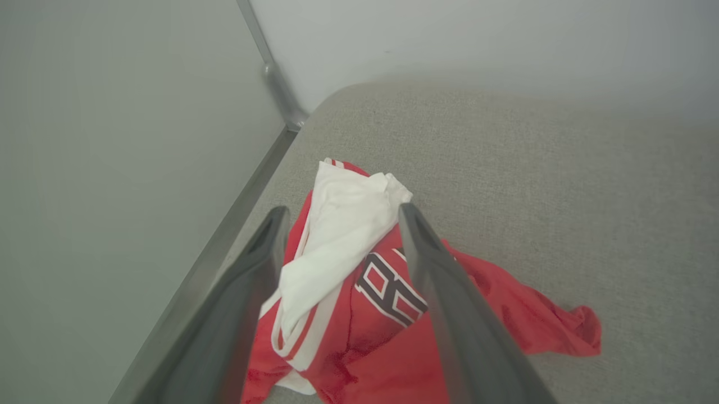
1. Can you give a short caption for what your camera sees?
A robot's open gripper hovers over a crumpled red and white garment on a grey surface.
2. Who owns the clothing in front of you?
I can't tell from the photo who owns it.
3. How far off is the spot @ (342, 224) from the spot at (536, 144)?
0.251 metres.
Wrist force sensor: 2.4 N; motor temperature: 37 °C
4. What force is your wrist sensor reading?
My wrist force sensor reads 2.4 N.
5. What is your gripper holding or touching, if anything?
Nothing clearly gripped; fingers open over fabric
